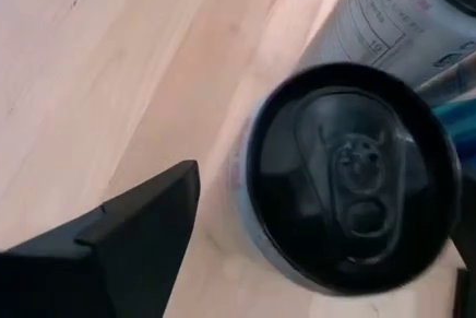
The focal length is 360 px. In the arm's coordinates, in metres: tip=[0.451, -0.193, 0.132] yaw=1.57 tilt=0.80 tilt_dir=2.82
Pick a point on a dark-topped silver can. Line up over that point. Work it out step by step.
Dark-topped silver can: at (348, 187)
Spot straight below the gripper: (310, 182)
Gap right in the image ≈ 0.000 m
Gap up in the image ≈ -0.006 m
Image right, in the arm's axes = (cos(yaw), sin(yaw)) = (cos(1.57), sin(1.57)) = (0.001, 1.000)
Image up, in the arm's axes = (-sin(yaw), cos(yaw)) = (-1.000, 0.001)
Move = gap right × image right + gap up × image up = 0.000 × (0.001, 1.000) + (-0.006) × (-1.000, 0.001) = (0.006, 0.000) m
Target = tip + move = (0.451, -0.193) + (0.006, 0.000) = (0.457, -0.193) m
Length of the move = √(0.006² + 0.000²) = 0.006 m
Lined up before moving (within 0.02 m)? 0.006 < 0.02, so yes
